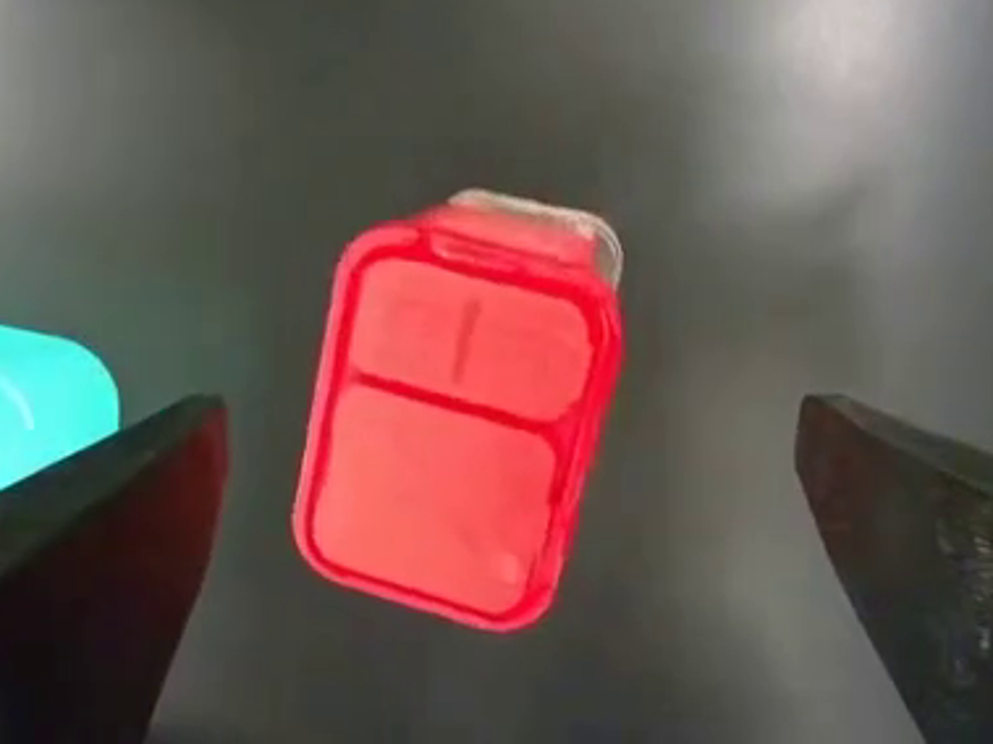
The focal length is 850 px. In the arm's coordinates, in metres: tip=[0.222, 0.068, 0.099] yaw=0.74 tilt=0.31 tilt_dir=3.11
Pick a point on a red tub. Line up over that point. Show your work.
Red tub: pixel (459, 423)
Going straight down, the gripper lands at: (541, 380)
Error right in the picture ≈ -0.014 m
Error up in the picture ≈ -0.008 m
Picture right, in the arm's axes = (cos(yaw), sin(yaw)) = (cos(0.74), sin(0.74)) = (0.738, 0.674)
Picture up, in the arm's axes = (-sin(yaw), cos(yaw)) = (-0.674, 0.738)
Move = error right · picture right + error up · picture up = -0.014 · (0.738, 0.674) + (-0.008) · (-0.674, 0.738) = (-0.005, -0.015) m
Goal = tip + move = (0.222, 0.068) + (-0.005, -0.015) = (0.217, 0.053) m
Distance to move = √((-0.005)² + (-0.015)²) = 0.016 m
Lined up already (within 0.02 m)? 0.016 < 0.02, so yes
